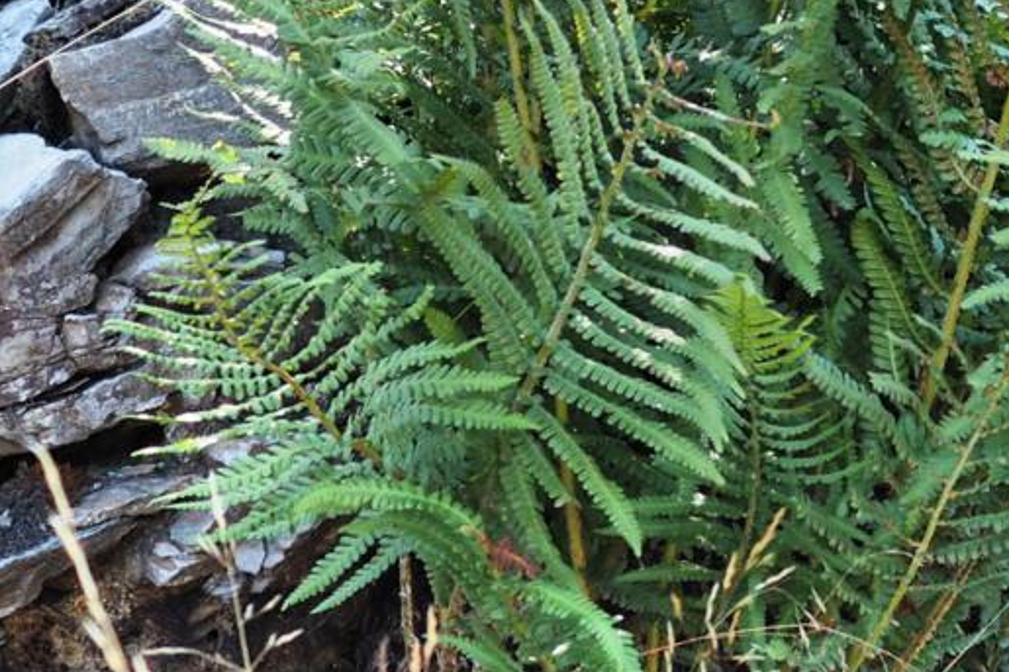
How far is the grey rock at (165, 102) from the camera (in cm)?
258.2
